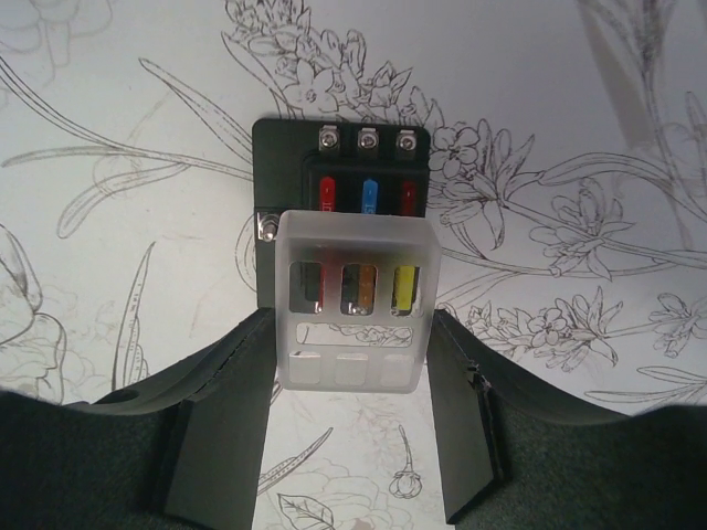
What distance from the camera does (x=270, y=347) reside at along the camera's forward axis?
13.2 centimetres

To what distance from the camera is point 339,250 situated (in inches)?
5.10

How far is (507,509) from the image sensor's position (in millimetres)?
72

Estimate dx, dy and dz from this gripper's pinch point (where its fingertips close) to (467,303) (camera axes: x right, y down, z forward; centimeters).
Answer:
(5.8, -0.1, 5.8)

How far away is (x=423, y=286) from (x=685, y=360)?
18.3 cm

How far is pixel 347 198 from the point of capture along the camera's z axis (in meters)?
0.168

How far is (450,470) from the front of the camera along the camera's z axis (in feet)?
0.360

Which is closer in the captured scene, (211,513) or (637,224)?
(211,513)

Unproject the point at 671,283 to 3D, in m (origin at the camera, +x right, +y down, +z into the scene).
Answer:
(0.152, 0.008, 0.208)

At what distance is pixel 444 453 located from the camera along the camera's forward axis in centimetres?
11.5

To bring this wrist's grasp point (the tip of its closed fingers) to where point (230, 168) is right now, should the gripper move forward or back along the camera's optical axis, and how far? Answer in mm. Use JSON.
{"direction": "forward", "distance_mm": 29}

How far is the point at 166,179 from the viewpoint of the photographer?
178mm

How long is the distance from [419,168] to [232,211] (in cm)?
8.0

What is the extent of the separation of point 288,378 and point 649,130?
0.176m

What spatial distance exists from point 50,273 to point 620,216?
0.257 m

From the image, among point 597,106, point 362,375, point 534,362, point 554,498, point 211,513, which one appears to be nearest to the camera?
point 554,498

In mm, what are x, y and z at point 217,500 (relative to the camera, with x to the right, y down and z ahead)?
(-28, 46, 85)

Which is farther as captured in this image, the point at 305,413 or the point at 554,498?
the point at 305,413

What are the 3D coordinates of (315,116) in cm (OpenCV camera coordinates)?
(-1.7, -6.0, 17.2)

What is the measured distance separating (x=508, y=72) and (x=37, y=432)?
0.595 feet

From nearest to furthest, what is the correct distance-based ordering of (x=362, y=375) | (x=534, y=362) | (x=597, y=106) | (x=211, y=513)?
(x=211, y=513) → (x=362, y=375) → (x=597, y=106) → (x=534, y=362)

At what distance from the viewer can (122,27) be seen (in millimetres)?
157

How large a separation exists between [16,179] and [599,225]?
0.250 metres

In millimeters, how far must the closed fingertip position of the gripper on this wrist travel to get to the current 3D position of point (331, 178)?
53

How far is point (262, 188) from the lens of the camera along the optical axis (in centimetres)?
17.8

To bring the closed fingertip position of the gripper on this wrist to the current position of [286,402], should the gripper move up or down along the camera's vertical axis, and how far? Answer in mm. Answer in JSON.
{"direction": "down", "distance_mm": 52}

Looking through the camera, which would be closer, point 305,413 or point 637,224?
point 637,224
